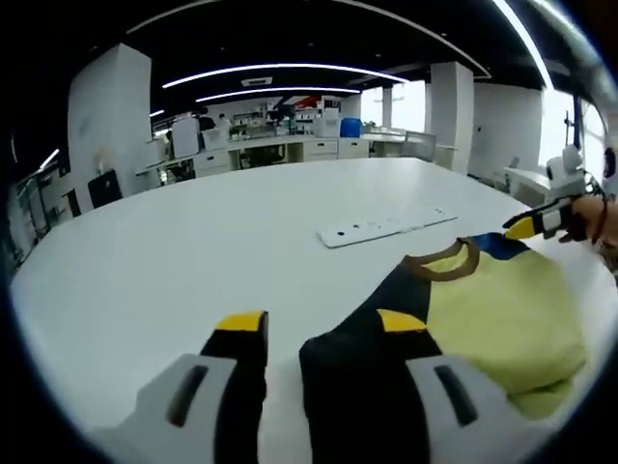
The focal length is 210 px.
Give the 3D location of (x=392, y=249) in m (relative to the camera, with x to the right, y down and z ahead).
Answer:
(0.105, 0.031, 0.274)

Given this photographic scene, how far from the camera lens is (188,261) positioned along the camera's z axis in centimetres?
25.8

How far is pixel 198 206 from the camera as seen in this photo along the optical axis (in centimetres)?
44.9

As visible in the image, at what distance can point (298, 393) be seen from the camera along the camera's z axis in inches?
4.49

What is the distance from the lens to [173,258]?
262mm

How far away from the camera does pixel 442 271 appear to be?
21.6cm

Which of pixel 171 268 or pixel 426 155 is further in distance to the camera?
pixel 426 155

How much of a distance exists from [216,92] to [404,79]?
5.387 metres

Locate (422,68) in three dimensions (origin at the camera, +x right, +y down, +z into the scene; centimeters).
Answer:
(254.1, -388.8, 331.5)

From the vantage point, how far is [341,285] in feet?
0.719

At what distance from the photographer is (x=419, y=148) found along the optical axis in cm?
224.4

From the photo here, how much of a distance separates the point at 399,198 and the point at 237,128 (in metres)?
4.801

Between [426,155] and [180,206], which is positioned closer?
[180,206]

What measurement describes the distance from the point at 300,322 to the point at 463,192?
600mm

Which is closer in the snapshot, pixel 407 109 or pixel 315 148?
pixel 315 148

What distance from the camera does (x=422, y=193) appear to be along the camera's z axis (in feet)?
1.571

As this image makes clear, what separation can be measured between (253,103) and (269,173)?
627.3 centimetres

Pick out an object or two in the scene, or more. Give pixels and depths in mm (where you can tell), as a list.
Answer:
- flat white strip (386, 227): 328 mm
- garment (483, 319)
- blue container (350, 128): 2245 mm
